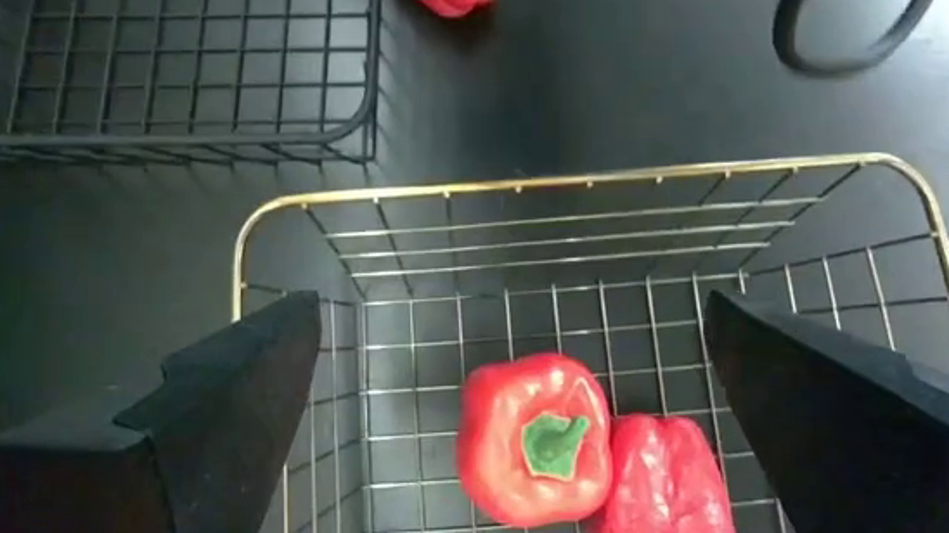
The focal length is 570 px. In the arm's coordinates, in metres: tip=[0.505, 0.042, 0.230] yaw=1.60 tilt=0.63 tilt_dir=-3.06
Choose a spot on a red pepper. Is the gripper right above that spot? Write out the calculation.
Red pepper: pixel (535, 417)
Spot straight below the gripper: (510, 360)
Offset right in the image ≈ 0.011 m
Offset up in the image ≈ -0.025 m
Image right, in the arm's axes = (cos(yaw), sin(yaw)) = (cos(1.60), sin(1.60)) = (-0.029, 1.000)
Image up, in the arm's axes = (-sin(yaw), cos(yaw)) = (-1.000, -0.029)
Move = offset right * image right + offset up * image up = 0.011 * (-0.029, 1.000) + (-0.025) * (-1.000, -0.029) = (0.025, 0.012) m
Goal = tip + move = (0.505, 0.042) + (0.025, 0.012) = (0.530, 0.054) m
Length of the move = sqrt(0.025^2 + 0.012^2) = 0.028 m
Lined up (within 0.02 m)? 0.028 >= 0.02, so no
